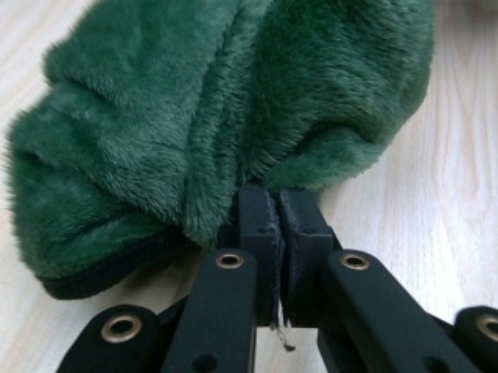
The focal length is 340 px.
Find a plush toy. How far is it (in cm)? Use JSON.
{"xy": [215, 94], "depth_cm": 9.6}
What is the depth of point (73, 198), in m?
0.087
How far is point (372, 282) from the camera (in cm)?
6.5
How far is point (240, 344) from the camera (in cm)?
5.1
